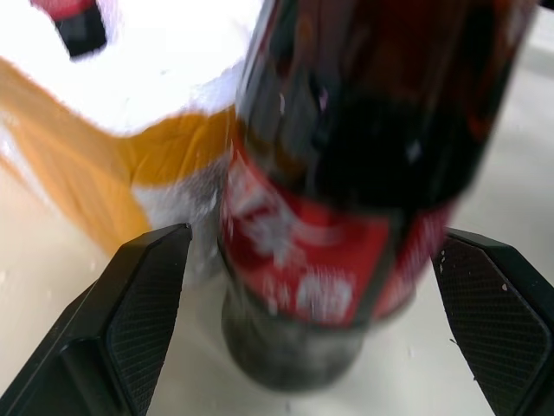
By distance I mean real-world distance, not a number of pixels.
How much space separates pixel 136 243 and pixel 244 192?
33mm

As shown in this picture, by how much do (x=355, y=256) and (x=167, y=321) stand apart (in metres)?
0.048

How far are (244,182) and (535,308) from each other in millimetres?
57

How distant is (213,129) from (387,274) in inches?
1.87

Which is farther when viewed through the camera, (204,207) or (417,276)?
(204,207)

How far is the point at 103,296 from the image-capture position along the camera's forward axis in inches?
2.49

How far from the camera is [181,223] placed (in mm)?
98

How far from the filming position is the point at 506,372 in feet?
0.217

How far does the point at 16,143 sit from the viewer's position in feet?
0.364

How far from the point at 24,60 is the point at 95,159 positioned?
0.025m

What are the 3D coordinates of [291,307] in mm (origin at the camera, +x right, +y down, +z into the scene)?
(3, 20, 70)

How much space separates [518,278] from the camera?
6.6 centimetres

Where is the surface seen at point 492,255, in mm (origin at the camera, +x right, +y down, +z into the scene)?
(47, 10, 73)

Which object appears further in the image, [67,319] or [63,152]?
[63,152]

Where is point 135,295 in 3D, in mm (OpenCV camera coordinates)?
(-27, 17, 66)

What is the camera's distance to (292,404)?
0.116 meters

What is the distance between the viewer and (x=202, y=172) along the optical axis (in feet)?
0.280

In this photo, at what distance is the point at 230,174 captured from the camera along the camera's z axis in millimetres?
69

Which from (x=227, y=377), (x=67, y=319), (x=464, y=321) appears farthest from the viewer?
(x=227, y=377)

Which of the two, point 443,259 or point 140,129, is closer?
point 140,129

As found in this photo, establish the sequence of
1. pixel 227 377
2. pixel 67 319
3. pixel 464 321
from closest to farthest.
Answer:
1. pixel 67 319
2. pixel 464 321
3. pixel 227 377

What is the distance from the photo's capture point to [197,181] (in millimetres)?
87
